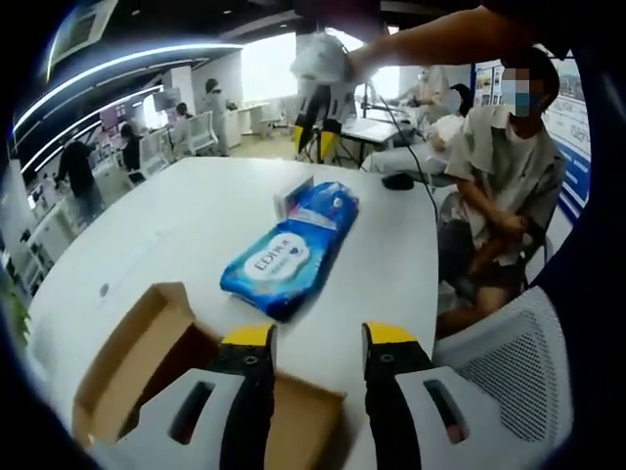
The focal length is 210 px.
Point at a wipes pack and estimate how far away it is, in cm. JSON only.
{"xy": [282, 259], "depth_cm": 29.6}
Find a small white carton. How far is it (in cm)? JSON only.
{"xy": [291, 197], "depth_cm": 40.1}
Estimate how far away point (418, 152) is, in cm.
139.8
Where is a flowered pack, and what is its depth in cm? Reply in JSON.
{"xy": [328, 202], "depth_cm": 38.4}
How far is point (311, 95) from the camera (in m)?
0.29
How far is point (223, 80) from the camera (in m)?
3.50
